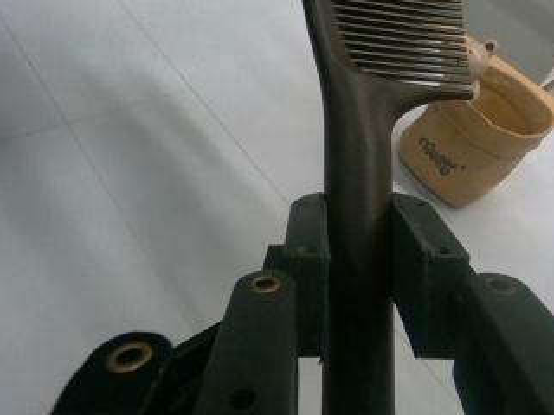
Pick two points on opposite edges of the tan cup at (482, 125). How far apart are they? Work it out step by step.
Physical size: about 9.7 cm
Opposite edges: (423, 182), (525, 85)
Size in pixels = sqrt((525 - 423)^2 + (182 - 85)^2) = 141 px
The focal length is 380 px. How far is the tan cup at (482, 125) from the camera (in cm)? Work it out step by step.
Distance from the camera = focal length * physical size / size in pixels = 380 * 9.7 / 141 = 26.1 cm
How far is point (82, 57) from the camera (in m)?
0.295
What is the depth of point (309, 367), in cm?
19.7
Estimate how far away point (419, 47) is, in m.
0.091
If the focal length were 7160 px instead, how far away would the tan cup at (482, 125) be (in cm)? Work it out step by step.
Distance from the camera = focal length * physical size / size in pixels = 7160 * 9.7 / 141 = 492.6 cm
